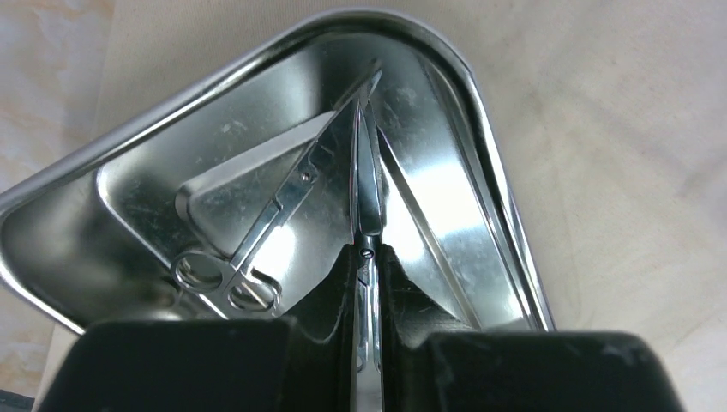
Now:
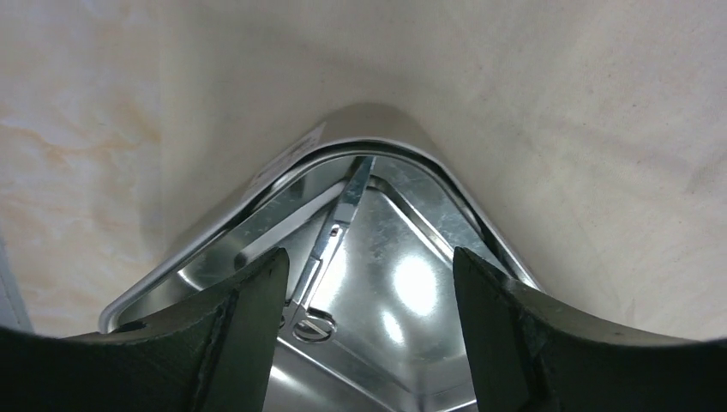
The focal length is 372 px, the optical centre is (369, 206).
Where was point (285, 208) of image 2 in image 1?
[254, 135]
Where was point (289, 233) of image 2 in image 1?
[250, 170]
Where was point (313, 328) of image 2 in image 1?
[253, 296]
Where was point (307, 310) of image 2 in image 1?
[251, 271]
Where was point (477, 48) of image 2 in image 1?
out of view
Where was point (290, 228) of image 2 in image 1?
[253, 163]
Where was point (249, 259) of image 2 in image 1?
[194, 196]
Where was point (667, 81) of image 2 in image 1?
[687, 68]
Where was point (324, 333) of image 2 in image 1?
[265, 303]
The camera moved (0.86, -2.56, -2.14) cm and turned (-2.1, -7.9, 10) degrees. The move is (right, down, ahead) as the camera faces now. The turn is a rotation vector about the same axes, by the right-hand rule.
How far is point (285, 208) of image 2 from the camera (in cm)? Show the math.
Match in image 1: (254, 135)
Lens distortion: small
With the camera's turn undone = (254, 135) rotated by (2.1, 7.9, -10) degrees = (296, 140)
Disparity in y = 140 − 208 = -68 px
Pixels from centre = 140 − 206 = -66 px
Depth = (focal length × move down − pixels from centre × move ahead) / disparity = (372 × (-2.56) − (-66) × (-2.14)) / (-68) = (-952.32 − 141.24) / (-68) = -1093.56 / (-68) = 16.1 cm
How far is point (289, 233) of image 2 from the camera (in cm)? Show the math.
Match in image 1: (250, 170)
Lens distortion: small
With the camera's turn undone = (250, 170) rotated by (2.1, 7.9, -10) degrees = (299, 174)
Disparity in y = 174 − 233 = -59 px
Pixels from centre = 174 − 206 = -32 px
Depth = (focal length × move down − pixels from centre × move ahead) / disparity = (372 × (-2.56) − (-32) × (-2.14)) / (-59) = (-952.32 − 68.48) / (-59) = -1020.8 / (-59) = 17.3 cm
